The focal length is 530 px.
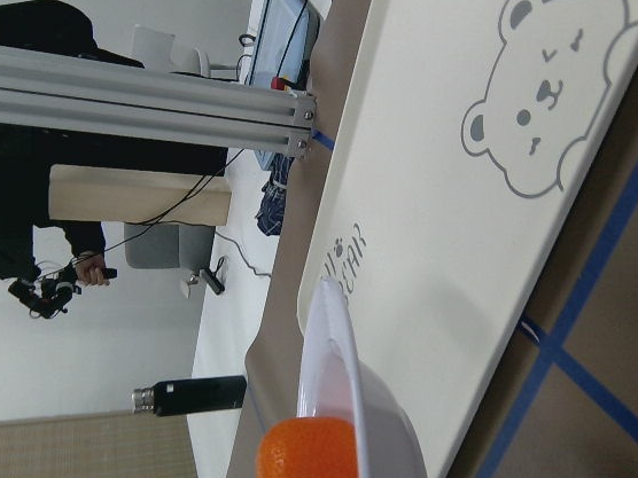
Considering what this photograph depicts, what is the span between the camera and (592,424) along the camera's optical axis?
0.769 feet

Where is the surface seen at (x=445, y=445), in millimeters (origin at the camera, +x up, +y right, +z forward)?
(-124, 76, 317)

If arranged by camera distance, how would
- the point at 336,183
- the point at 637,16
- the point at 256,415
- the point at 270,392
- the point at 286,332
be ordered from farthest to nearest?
the point at 256,415
the point at 270,392
the point at 286,332
the point at 336,183
the point at 637,16

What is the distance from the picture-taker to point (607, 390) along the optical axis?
0.749ft

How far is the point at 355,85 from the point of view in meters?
0.420

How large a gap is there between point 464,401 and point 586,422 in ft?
0.256

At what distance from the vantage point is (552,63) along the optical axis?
10.23 inches

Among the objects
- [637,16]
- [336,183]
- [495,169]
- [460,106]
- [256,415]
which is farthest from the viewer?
[256,415]

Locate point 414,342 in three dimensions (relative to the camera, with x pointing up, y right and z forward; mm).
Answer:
(-68, 63, 351)

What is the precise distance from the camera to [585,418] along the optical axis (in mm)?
237

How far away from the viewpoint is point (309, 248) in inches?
19.98

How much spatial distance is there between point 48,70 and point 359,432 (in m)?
0.428

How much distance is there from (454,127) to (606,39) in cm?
10.2

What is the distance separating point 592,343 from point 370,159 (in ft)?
0.731

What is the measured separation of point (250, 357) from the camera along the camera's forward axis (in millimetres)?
659

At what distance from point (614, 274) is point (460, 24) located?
179 mm

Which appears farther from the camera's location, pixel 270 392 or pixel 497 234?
pixel 270 392

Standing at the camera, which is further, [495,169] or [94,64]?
[94,64]

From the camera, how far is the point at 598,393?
0.232m

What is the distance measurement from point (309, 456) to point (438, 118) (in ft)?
0.768

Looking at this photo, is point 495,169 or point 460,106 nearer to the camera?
point 495,169

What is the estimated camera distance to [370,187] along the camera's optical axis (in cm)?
41.0

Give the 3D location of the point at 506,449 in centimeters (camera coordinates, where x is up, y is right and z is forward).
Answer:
(-11.1, 9.8, 27.6)
